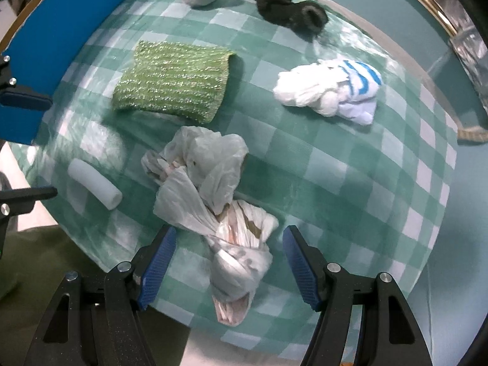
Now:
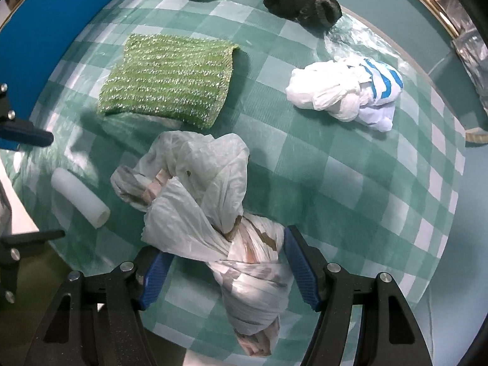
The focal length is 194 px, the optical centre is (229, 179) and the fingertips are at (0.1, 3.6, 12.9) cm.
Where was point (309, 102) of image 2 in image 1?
[292, 100]
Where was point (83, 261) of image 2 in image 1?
[95, 243]
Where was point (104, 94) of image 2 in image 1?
[118, 94]
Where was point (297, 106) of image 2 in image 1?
[284, 104]
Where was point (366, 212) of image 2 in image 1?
[350, 199]
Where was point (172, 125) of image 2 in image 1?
[177, 121]
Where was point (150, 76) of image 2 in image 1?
[158, 79]
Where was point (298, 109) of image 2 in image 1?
[285, 106]
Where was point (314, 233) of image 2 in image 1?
[300, 215]
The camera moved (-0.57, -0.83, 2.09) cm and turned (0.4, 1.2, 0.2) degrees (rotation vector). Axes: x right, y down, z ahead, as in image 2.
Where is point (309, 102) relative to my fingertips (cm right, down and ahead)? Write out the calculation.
Match in image 1: (292, 100)
Lens distortion: too large to triangulate
Estimated depth ≈ 11.0 cm
Right of the camera ≈ 5.2 cm
Down from the camera ≈ -4.9 cm
Offset = (right, down, depth) − fingertips = (5.2, -4.9, 11.0) − (0.1, 3.6, 12.9) = (5.1, -8.5, -1.9) cm
Would the fingertips close on that exact spot? no
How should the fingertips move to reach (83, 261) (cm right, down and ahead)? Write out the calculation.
Match in image 1: (95, 243)
Lens distortion: too large to triangulate
Estimated depth ≈ 11.5 cm
Right of the camera ≈ -12.0 cm
Down from the camera ≈ 6.8 cm
Offset = (right, down, depth) − fingertips = (-12.0, 6.8, 11.5) − (0.1, 3.6, 12.9) = (-12.1, 3.2, -1.4) cm
Would the fingertips close on that exact spot? no
